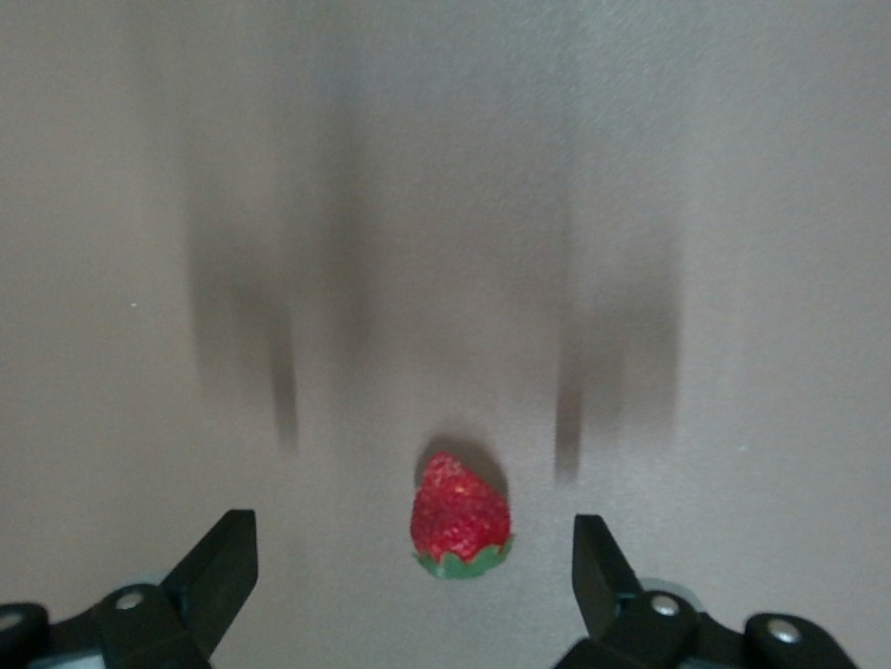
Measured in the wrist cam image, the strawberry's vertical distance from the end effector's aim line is 0.5 inches up.
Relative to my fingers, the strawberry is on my right.
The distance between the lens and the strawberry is 6.1 inches.
